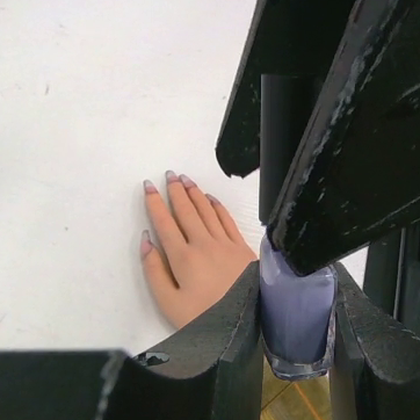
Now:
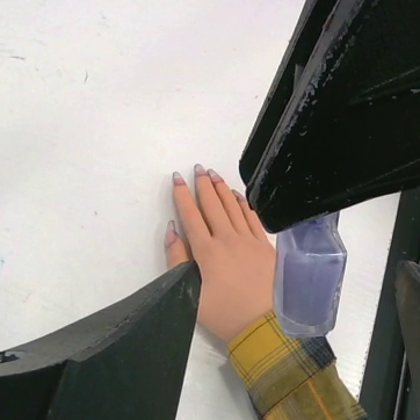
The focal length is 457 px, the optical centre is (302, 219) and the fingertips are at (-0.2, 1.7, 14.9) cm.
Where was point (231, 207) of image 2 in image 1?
[205, 212]
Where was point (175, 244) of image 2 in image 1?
[151, 254]
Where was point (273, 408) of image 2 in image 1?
[261, 413]
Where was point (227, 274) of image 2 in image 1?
[206, 280]
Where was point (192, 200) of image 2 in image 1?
[165, 207]
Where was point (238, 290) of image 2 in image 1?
[218, 296]
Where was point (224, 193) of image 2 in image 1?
[198, 198]
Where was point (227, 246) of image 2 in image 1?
[204, 252]
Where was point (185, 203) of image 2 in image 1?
[158, 211]
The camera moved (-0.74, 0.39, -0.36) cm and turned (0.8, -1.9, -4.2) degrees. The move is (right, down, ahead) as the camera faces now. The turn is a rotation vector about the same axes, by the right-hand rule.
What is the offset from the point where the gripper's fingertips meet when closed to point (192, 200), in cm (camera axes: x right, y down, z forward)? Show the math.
Same point in image 1: (165, 207)
Lens distortion: small, but the point shifts too little to triangulate reliably
Estimated depth ≈ 39.4 cm
Right of the camera = (x - centre x) · depth / focal length = (192 - 302) · 39.4 / 457 = -9.5 cm
Down from the camera = (y - centre y) · depth / focal length = (200 - 219) · 39.4 / 457 = -1.6 cm
Offset = (right, down, depth) - fingertips = (-9.5, -1.6, 39.4) - (-0.2, 1.7, 14.9) = (-9.3, -3.3, 24.5) cm
Is that point where the fingertips would close? no
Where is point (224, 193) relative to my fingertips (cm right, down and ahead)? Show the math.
Same point in image 1: (198, 198)
Lens distortion: small, but the point shifts too little to triangulate reliably
Estimated depth ≈ 40.8 cm
Right of the camera = (x - centre x) · depth / focal length = (224 - 302) · 40.8 / 457 = -7.0 cm
Down from the camera = (y - centre y) · depth / focal length = (193 - 219) · 40.8 / 457 = -2.3 cm
Offset = (right, down, depth) - fingertips = (-7.0, -2.3, 40.8) - (-0.2, 1.7, 14.9) = (-6.8, -4.0, 25.9) cm
Is that point where the fingertips would close? no
